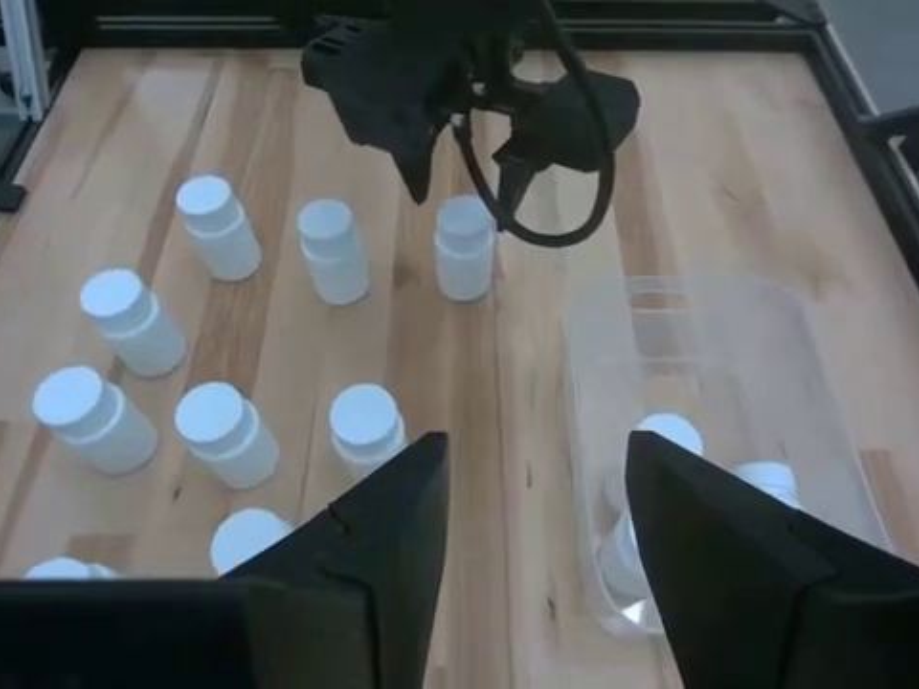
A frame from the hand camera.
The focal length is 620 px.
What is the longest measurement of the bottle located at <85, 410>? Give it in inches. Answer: 3.0
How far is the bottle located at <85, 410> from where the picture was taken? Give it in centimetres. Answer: 32.8
